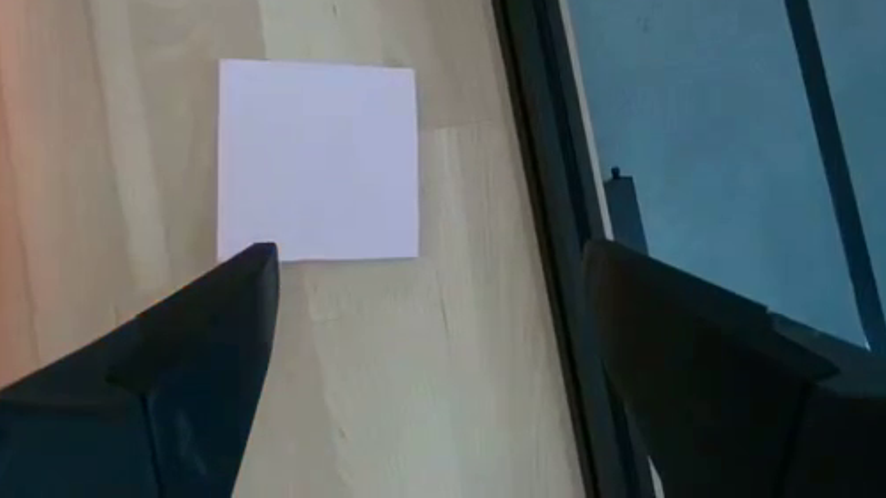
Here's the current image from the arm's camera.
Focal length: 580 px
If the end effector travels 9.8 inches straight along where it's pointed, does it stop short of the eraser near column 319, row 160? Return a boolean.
false

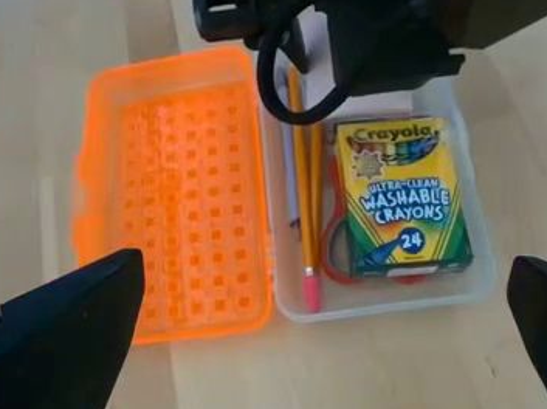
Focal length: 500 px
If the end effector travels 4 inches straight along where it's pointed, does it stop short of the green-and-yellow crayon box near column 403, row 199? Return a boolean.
true

